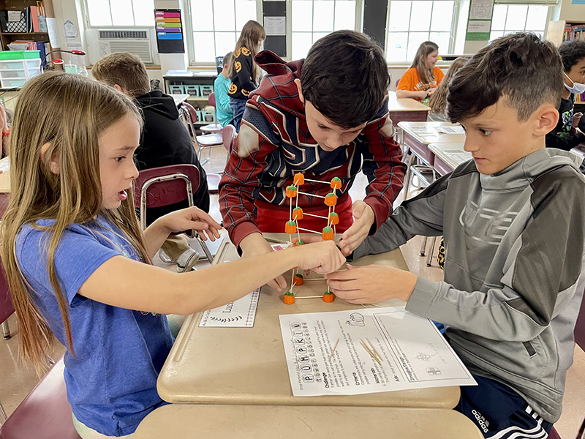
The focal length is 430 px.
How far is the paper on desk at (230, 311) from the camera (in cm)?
95.9
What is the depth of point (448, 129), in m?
3.260
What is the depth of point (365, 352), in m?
0.828
